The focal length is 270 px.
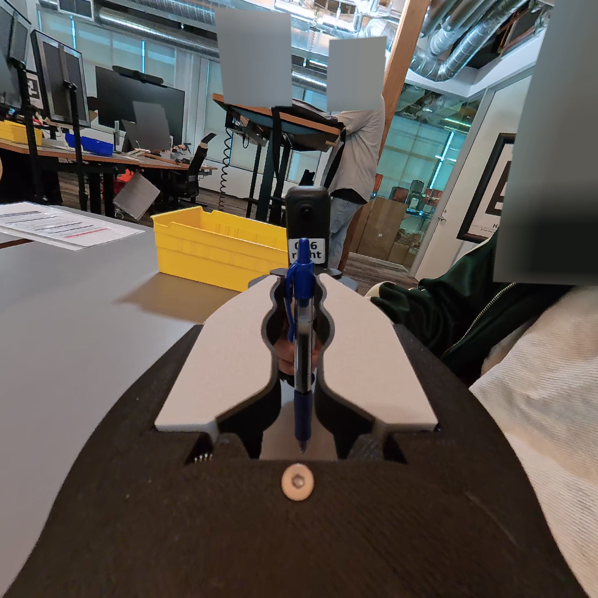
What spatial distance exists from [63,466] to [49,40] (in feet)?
5.805

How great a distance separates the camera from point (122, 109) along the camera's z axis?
5004 millimetres

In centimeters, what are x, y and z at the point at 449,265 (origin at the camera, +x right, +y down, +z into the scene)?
(188.7, -42.1, 337.1)

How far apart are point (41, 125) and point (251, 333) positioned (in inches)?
115.93

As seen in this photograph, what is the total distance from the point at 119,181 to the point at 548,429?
15.657 feet

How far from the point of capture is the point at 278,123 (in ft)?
5.137

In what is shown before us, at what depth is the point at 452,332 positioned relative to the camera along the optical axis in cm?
39.9

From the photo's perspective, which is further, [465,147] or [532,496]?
[465,147]

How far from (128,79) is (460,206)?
5.916m

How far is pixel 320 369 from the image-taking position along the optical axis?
0.078 meters

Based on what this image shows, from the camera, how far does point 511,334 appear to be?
12.39 inches

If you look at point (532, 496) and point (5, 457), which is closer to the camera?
point (532, 496)

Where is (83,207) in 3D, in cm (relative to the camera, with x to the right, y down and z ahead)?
(-117.2, -49.9, 149.2)

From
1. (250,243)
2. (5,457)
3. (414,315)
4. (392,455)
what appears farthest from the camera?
(250,243)

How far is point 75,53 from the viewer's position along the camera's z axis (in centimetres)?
127.8

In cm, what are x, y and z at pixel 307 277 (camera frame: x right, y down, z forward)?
(0.4, -1.0, 12.9)

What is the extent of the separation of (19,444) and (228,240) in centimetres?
34.4

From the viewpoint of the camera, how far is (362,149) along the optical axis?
191.2 cm

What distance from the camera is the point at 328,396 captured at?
2.77 inches

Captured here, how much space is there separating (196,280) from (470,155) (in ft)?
13.363

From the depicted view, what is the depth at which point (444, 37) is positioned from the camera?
268.6cm

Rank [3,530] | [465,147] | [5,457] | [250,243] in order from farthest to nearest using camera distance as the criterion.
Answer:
[465,147] → [250,243] → [5,457] → [3,530]
